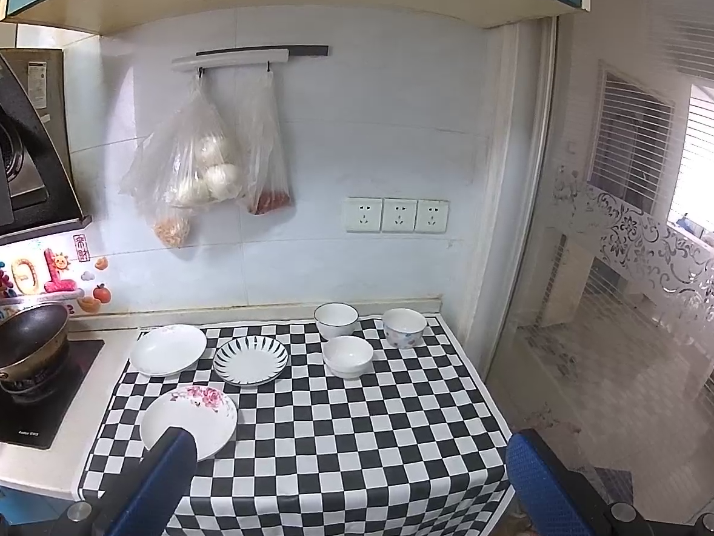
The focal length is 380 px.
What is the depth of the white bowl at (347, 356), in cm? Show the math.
Real size: about 11.1 cm
Edge pixels: (323, 357), (372, 357)
Size in pixels = 372 - 323 = 49 px
Distance = focal length * real size / size in pixels = 380 * 11.1 / 49 = 86.1 cm
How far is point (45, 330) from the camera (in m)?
0.766
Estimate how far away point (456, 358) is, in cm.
89.7
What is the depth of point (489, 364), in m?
0.965
